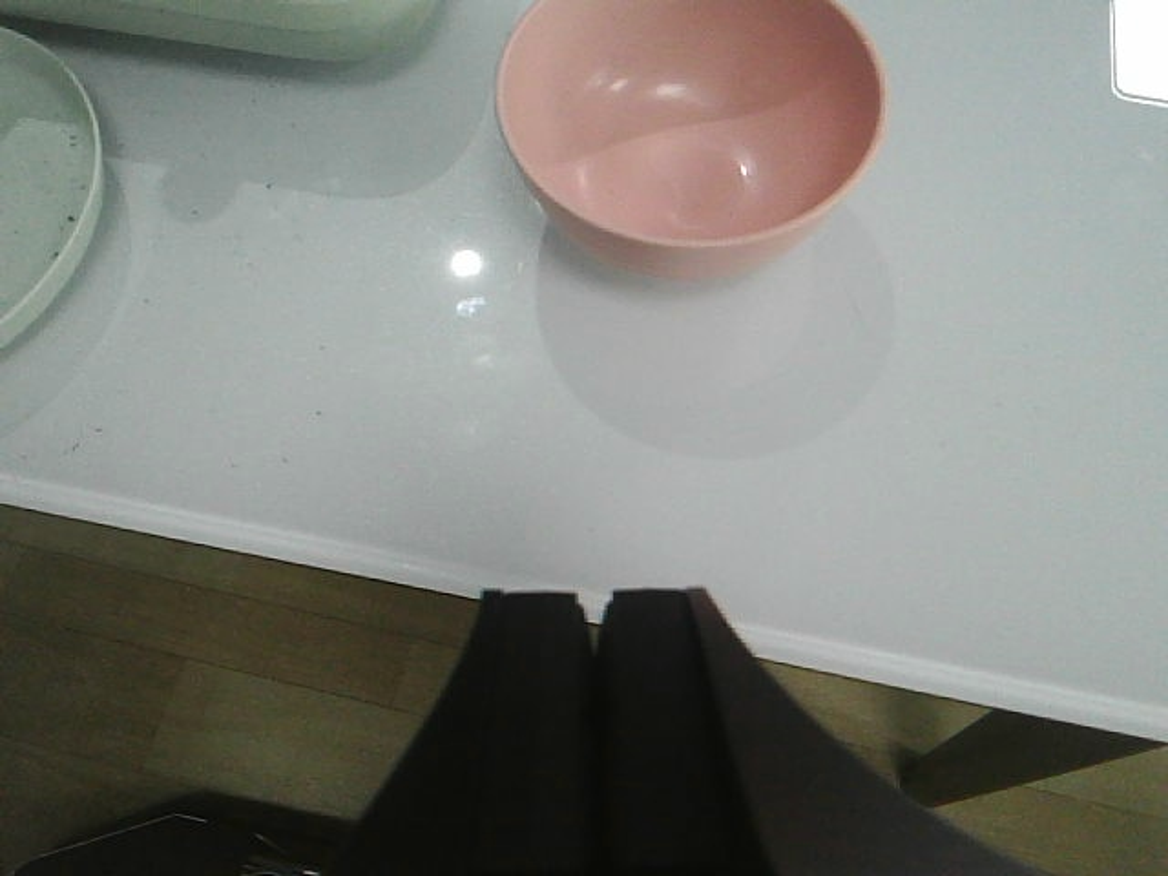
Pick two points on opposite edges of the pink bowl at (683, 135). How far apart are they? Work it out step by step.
Physical size ≈ 12.9 cm
Opposite edges: (506, 139), (876, 139)
Size in pixels = 876 - 506 = 370 px
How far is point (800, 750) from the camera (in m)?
0.078
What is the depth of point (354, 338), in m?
0.343
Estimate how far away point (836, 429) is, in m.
0.326
